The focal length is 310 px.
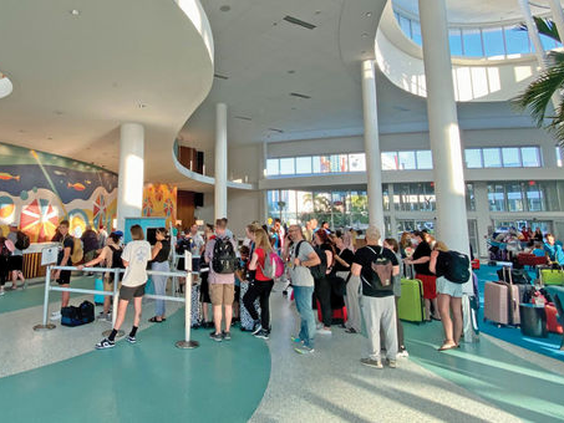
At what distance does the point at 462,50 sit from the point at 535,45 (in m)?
9.18

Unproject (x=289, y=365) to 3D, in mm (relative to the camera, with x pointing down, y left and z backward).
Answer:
(1760, -87, -3550)

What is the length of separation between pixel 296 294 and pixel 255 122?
47.6 feet

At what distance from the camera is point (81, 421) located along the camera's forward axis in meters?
2.50

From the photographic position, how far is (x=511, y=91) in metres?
13.8

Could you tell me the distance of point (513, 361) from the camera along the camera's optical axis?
3660mm

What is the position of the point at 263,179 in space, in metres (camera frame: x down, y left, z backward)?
(-2.15, 1.26, -21.02)

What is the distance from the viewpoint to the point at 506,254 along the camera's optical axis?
1348 cm

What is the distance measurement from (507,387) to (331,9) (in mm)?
8994

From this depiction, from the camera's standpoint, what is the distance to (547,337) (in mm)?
4511

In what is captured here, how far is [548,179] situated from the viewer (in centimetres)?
1679

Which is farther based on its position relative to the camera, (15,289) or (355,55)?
(355,55)

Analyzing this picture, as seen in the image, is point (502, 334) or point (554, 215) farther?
point (554, 215)

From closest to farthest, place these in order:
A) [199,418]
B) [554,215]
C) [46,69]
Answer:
[199,418] → [46,69] → [554,215]

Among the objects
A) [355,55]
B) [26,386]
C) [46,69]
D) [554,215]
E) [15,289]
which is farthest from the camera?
[554,215]

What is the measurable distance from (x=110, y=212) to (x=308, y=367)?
1359 centimetres

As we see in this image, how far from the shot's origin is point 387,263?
3378mm

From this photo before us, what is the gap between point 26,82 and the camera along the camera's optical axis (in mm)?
6147

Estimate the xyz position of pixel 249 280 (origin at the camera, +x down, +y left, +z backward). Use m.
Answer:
(1.05, 0.49, -4.73)

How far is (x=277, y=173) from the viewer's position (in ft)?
70.7

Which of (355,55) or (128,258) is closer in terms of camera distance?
(128,258)

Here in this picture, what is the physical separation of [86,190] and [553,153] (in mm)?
24372

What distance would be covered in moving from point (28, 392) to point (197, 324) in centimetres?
238
